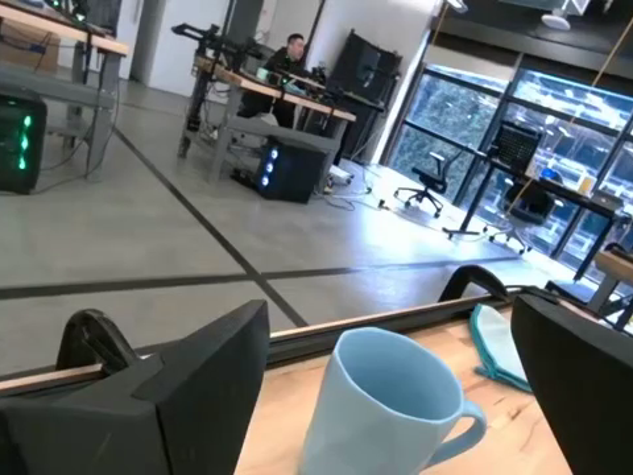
What's the front-to-back distance from the surface at (102, 78) to the surface at (452, 137), relative to the camera? Round it.
=> 9 feet
Please compute the straight-line distance between the surface at (617, 31) and the surface at (452, 137). Round it.
=> 7 feet
Compare the depth of the surface at (111, 217) and the surface at (344, 271); which is closer to the camera?
=> the surface at (111, 217)
How far away from the viewer does the surface at (396, 227) sit? Round it.
=> 14 feet
How much distance lies between the surface at (230, 191) and the surface at (344, 271), point to point? Round it.
=> 4 feet
Which one is closer up, the surface at (230, 191) or the surface at (617, 31)?
=> the surface at (230, 191)
